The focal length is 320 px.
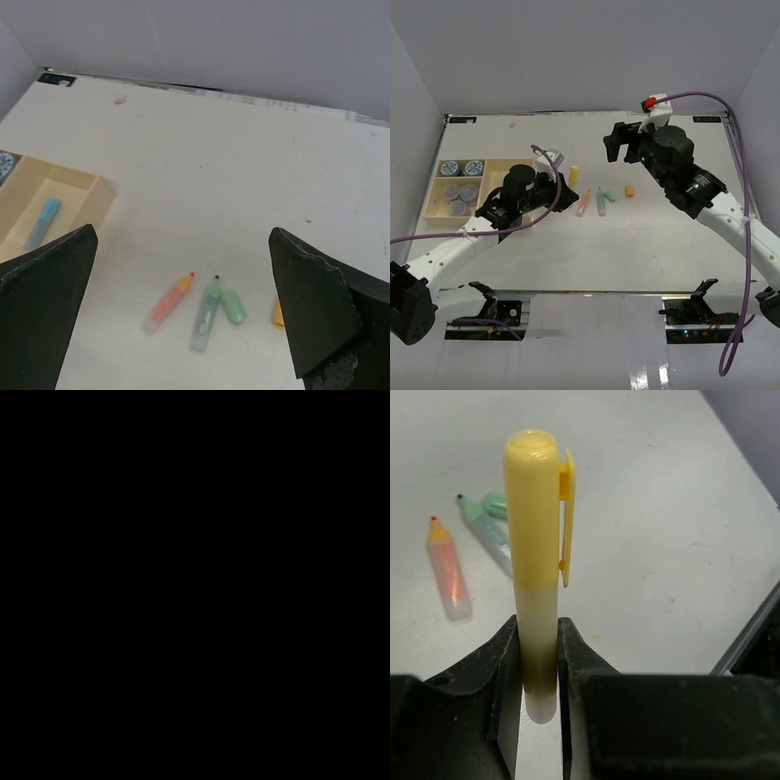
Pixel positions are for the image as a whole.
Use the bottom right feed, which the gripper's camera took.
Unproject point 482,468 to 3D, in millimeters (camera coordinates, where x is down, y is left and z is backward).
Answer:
(-130, 115, -347)

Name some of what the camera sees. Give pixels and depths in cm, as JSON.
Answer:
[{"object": "yellow capped highlighter", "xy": [535, 544], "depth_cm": 8.5}]

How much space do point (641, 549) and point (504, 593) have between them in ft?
0.645

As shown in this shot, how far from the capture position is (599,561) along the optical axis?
39.2 centimetres

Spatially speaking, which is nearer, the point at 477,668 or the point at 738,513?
the point at 477,668

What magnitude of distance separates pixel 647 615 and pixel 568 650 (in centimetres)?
31.9

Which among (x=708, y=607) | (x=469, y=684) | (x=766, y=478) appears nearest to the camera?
(x=469, y=684)

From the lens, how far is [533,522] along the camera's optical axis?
0.265 feet

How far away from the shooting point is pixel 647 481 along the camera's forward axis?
1.525ft

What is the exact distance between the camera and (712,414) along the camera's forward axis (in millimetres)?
586

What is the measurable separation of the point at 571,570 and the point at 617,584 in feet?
0.209

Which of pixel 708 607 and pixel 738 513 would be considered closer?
pixel 708 607

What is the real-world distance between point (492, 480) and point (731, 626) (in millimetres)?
381

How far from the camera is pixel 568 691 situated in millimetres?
33

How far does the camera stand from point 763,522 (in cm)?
57.6

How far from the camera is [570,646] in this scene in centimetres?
10.3

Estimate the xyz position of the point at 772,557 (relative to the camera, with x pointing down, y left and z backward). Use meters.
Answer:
(-0.047, -0.313, -0.565)

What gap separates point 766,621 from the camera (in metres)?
0.504
